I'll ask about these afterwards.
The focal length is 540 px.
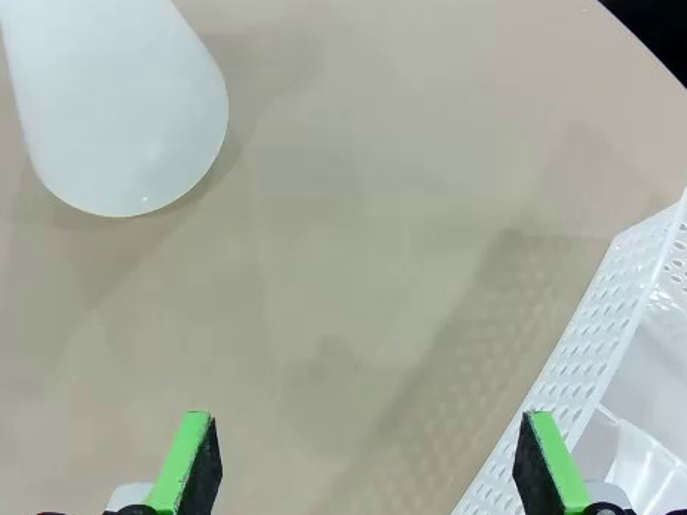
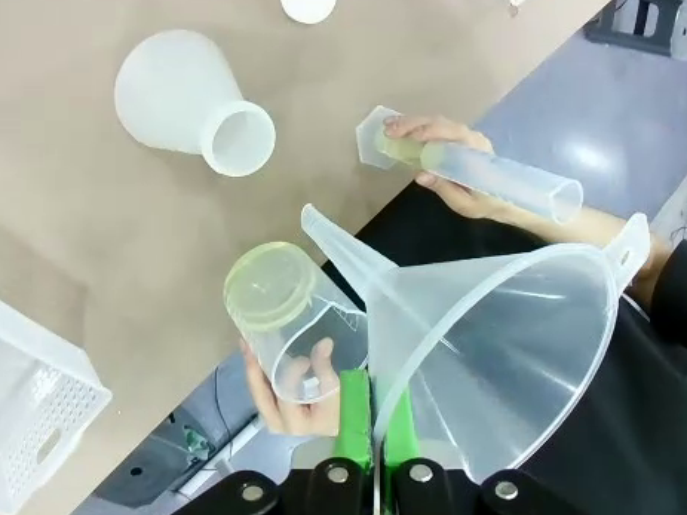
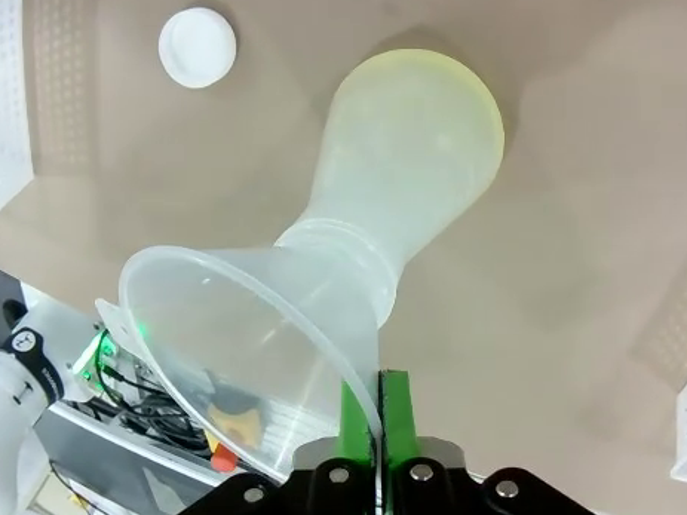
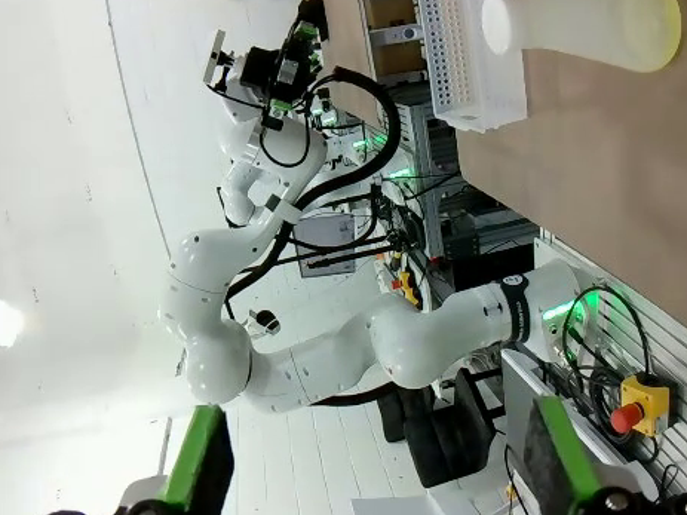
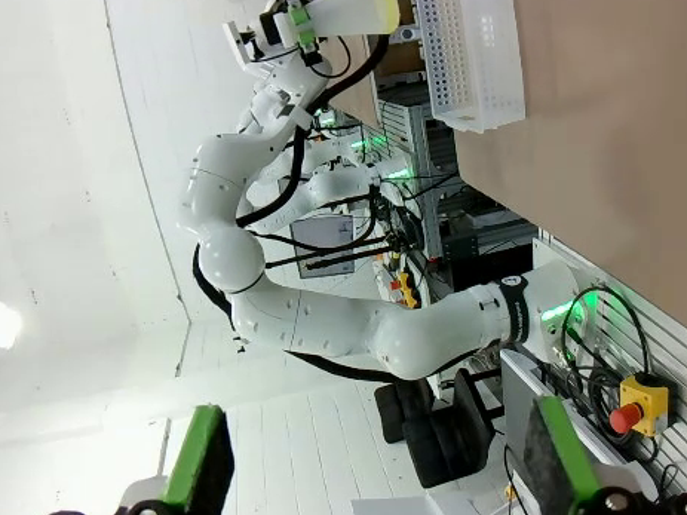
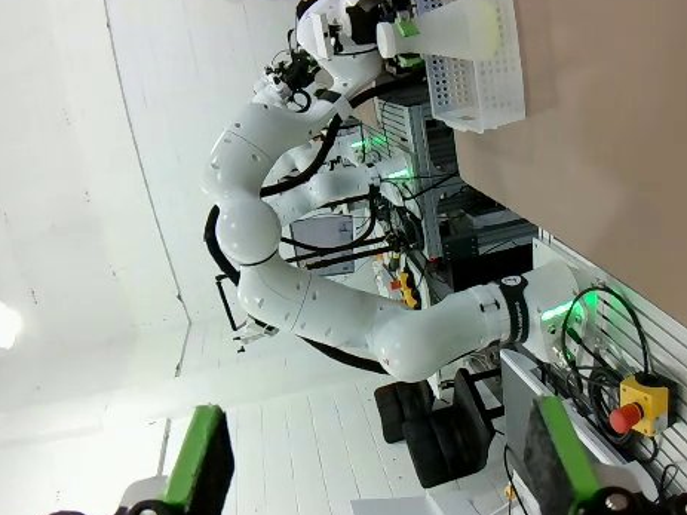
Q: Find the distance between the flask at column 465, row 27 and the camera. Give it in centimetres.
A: 66.0
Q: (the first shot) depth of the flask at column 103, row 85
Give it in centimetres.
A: 16.3
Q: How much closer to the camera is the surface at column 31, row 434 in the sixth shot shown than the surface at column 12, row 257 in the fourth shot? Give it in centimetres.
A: 66.9
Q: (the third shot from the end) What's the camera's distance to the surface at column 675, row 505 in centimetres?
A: 8.1
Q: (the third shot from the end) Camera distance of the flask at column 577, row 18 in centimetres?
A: 40.8
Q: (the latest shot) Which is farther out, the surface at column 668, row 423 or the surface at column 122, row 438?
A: surface at column 122, row 438
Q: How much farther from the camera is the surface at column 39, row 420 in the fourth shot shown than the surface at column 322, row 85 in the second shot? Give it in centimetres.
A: 330.4
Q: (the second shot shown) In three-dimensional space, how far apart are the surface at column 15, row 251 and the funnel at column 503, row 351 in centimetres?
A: 43.2
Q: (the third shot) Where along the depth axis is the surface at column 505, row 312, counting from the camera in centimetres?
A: 37.2
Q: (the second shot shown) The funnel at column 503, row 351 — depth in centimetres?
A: 17.6
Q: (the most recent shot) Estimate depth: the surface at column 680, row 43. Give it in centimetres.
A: 38.5
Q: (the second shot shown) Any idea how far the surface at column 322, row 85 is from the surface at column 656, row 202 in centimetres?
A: 369.4
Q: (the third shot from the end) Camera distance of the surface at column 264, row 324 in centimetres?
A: 254.4
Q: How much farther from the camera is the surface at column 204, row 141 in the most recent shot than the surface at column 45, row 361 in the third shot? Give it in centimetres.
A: 375.3
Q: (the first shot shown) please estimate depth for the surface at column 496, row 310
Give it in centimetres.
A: 27.7
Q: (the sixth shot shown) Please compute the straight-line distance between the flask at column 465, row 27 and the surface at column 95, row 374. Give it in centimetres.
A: 457.7
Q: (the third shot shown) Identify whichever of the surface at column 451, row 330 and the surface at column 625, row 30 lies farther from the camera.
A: surface at column 451, row 330
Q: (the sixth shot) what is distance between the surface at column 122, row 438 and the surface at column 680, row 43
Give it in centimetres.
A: 404.5
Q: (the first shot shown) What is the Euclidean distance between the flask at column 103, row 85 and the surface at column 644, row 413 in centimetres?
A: 32.8
